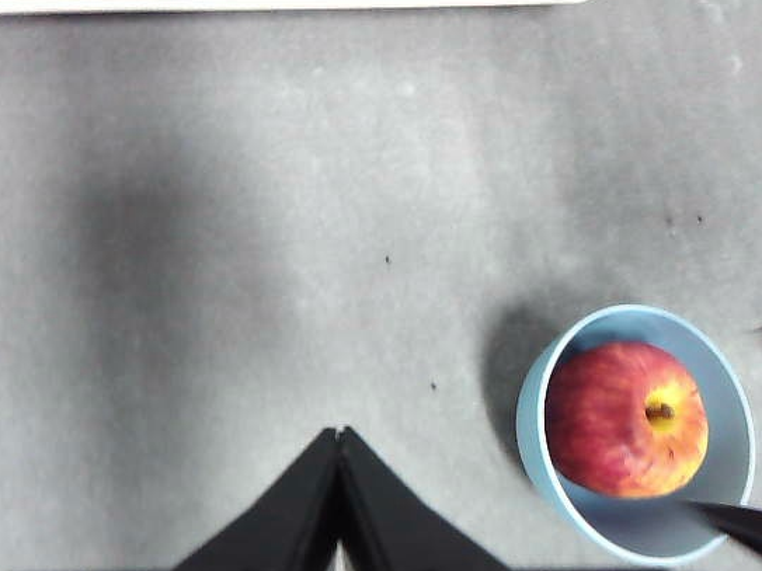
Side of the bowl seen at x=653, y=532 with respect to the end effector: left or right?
Right
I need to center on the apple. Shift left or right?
Right
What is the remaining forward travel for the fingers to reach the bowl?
15.4 centimetres
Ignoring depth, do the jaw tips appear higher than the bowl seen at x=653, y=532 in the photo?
Yes
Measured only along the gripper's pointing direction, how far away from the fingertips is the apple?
15.5 centimetres
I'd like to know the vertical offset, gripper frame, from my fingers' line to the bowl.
13.8 centimetres down
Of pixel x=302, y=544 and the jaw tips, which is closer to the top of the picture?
The jaw tips
